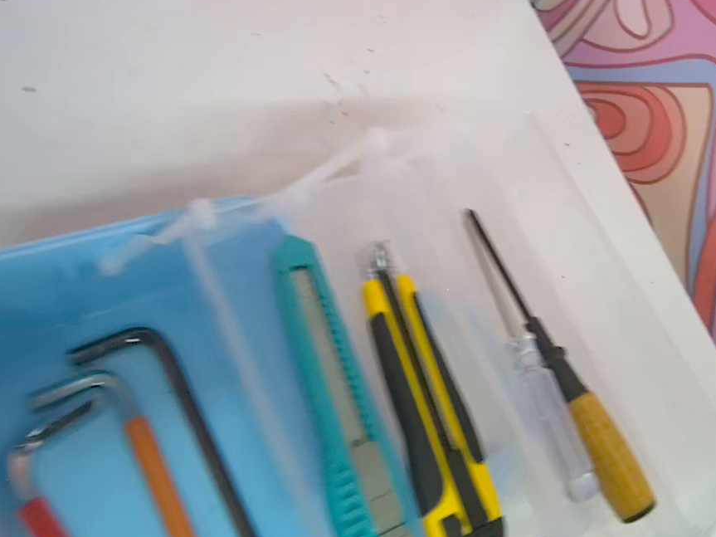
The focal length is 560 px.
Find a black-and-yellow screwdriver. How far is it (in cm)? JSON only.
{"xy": [625, 485], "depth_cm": 25.6}
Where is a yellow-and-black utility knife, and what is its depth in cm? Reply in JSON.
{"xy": [459, 505], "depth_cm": 25.1}
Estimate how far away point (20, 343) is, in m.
0.277
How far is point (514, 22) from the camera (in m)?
0.632
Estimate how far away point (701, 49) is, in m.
0.579
